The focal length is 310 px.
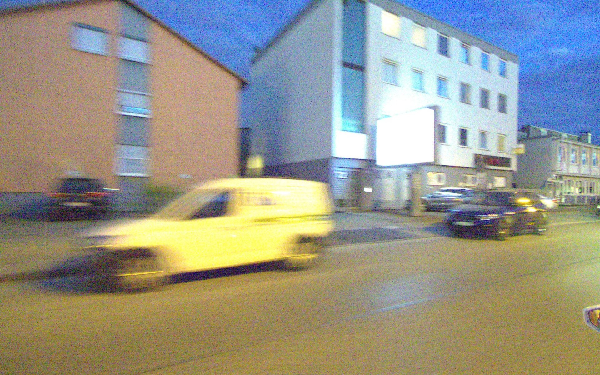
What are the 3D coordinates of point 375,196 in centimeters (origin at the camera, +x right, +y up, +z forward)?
(470, -39, 1969)

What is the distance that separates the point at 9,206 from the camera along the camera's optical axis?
13883 mm

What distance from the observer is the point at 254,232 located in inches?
219

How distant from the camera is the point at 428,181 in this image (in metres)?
22.2

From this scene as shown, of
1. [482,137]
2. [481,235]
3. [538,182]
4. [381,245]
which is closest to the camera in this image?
[381,245]

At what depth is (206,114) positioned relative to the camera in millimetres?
18124

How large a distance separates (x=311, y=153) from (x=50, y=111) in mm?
13750

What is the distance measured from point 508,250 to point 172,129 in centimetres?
1632

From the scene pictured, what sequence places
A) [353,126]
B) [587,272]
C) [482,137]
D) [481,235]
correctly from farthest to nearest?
[482,137] → [353,126] → [481,235] → [587,272]

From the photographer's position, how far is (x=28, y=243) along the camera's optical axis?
23.8 ft

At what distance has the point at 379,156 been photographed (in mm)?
18223

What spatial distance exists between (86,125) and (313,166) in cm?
1247

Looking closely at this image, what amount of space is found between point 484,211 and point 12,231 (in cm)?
1459

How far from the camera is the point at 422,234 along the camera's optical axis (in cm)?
1117

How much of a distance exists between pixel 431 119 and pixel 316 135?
6999 mm

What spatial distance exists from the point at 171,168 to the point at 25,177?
6.26m

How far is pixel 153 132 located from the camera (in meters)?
16.7

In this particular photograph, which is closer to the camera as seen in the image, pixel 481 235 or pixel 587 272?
pixel 587 272

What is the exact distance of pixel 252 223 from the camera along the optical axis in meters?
5.56

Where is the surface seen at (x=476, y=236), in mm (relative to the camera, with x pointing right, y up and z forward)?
(6083, -1576, 10743)

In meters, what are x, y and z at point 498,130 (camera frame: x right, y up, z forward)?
(16.91, 4.90, 26.46)

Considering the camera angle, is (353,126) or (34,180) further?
(353,126)
